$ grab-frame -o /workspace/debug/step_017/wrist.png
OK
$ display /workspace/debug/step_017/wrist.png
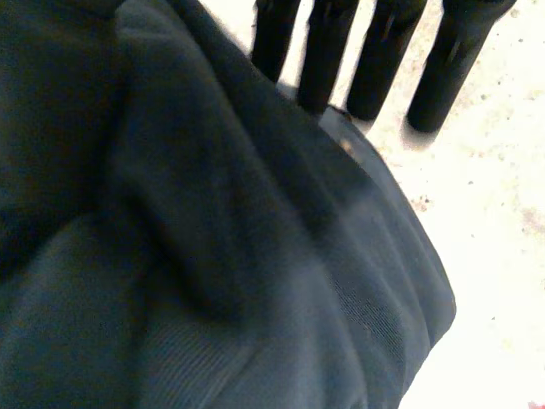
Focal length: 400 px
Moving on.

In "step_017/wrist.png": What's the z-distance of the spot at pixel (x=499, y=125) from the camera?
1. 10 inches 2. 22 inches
2
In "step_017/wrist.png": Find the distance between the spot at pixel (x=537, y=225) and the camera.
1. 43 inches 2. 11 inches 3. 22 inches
3
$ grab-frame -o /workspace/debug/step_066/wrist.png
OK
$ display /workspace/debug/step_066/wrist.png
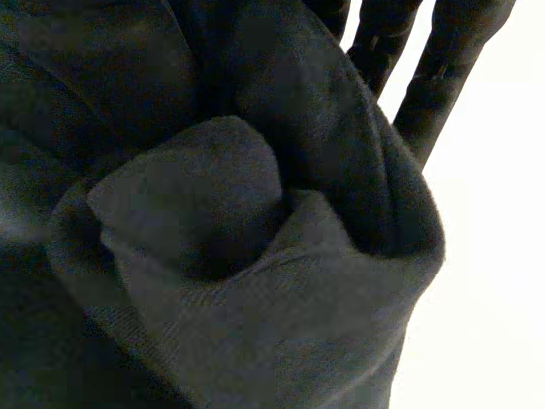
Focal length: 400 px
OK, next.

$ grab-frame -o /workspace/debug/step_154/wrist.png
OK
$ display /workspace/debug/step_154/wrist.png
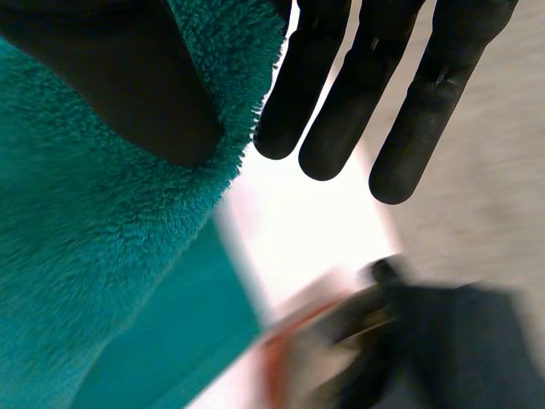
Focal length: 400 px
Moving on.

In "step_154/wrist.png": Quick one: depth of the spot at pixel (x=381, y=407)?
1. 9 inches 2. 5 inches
1
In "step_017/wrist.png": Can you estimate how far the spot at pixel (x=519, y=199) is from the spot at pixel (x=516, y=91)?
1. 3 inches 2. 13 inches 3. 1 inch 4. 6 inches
4
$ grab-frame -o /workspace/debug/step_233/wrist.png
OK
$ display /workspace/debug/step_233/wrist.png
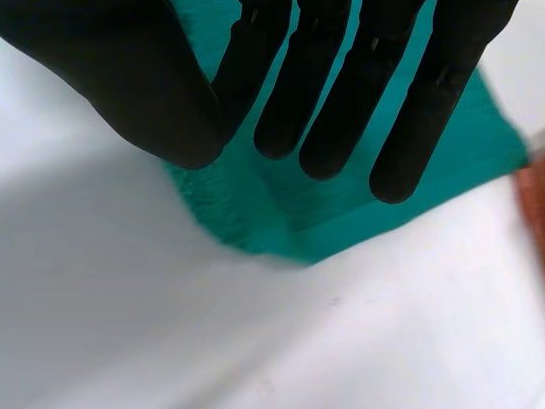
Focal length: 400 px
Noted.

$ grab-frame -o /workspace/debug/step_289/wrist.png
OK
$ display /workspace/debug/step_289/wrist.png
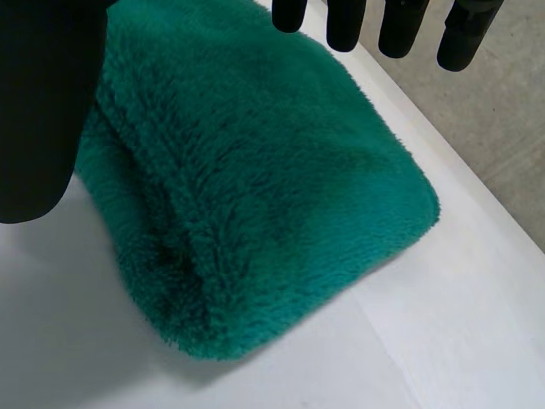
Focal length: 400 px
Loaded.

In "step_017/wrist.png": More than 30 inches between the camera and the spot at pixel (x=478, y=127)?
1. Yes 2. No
2
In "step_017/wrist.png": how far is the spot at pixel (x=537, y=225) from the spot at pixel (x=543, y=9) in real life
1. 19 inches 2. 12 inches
2
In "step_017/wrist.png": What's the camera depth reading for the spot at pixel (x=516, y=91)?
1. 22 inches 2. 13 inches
1
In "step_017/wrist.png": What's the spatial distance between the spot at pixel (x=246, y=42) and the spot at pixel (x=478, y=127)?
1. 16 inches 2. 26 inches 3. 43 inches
1
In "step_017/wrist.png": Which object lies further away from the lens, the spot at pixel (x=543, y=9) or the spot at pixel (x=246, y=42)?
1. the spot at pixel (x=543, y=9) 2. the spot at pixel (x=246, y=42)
2
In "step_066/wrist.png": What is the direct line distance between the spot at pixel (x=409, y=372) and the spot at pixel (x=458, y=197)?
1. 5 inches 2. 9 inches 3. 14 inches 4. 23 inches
2
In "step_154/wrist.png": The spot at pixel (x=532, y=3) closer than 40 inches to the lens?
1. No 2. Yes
2
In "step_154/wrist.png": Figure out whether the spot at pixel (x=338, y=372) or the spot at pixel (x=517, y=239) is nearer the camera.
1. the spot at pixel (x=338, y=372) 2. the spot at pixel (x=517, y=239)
1
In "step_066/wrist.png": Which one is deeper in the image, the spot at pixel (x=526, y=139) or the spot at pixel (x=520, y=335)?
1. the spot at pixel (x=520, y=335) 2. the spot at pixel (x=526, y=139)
2
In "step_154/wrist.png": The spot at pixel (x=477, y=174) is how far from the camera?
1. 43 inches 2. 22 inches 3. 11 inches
2
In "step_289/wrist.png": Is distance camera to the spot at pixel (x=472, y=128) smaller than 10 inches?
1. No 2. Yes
1
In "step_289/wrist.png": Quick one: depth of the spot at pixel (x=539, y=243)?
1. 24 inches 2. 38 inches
1
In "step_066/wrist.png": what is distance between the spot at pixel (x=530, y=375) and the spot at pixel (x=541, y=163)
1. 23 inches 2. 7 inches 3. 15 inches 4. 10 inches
4
